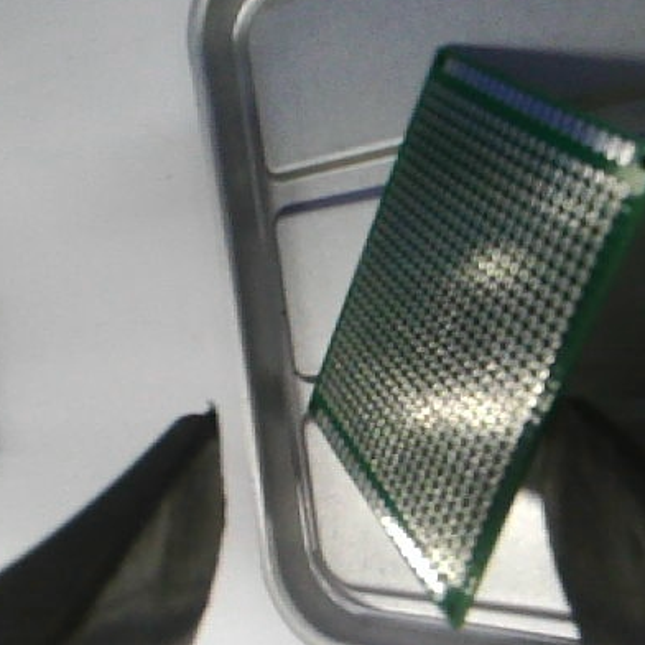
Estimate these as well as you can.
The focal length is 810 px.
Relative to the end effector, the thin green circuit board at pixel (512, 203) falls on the right.
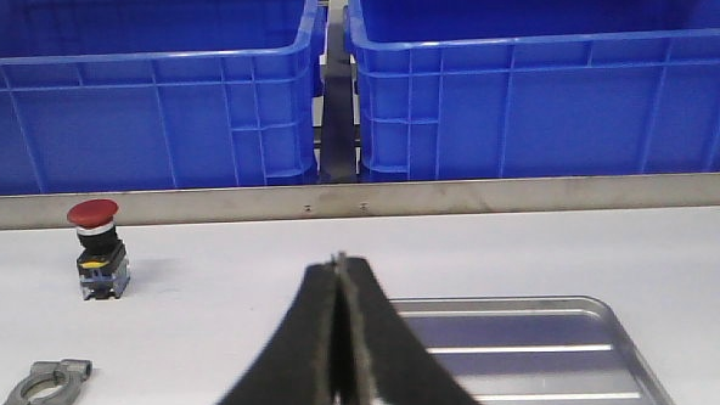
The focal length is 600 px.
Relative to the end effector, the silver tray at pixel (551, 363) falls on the right.
